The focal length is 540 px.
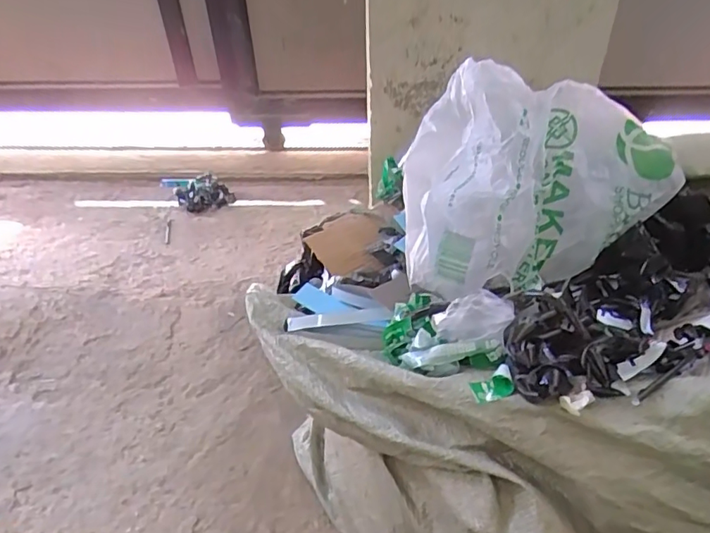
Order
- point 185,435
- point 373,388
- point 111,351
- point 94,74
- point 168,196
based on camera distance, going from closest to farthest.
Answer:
point 373,388, point 185,435, point 111,351, point 168,196, point 94,74

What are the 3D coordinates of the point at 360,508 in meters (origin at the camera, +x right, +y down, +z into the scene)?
(0.008, 0.309, 0.694)

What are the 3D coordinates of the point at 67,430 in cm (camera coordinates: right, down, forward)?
(-47.8, 27.3, 90.4)

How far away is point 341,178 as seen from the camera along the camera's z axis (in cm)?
174.0

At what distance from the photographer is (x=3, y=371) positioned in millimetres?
1040

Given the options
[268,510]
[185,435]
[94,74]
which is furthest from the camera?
[94,74]

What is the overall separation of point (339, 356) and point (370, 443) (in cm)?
10.2

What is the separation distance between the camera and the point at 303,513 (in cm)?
78.0

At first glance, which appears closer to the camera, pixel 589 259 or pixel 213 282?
pixel 589 259

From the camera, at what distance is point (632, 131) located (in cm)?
59.1

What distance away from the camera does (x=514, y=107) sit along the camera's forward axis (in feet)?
1.843

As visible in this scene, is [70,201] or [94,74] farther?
[94,74]

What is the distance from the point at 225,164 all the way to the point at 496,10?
131.1cm

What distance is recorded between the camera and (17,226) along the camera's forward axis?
5.323 ft

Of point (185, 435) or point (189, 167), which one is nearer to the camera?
point (185, 435)

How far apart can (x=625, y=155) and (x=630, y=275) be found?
5.10 inches

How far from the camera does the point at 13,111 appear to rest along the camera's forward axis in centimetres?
221.9

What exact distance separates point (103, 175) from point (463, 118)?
1.608m

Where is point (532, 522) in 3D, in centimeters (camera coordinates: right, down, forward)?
(15.7, 22.6, 48.0)

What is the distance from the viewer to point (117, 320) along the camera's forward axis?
1.132 m

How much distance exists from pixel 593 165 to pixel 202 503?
70.5 centimetres

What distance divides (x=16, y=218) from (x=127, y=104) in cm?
71.9

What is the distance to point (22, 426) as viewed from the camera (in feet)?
3.016
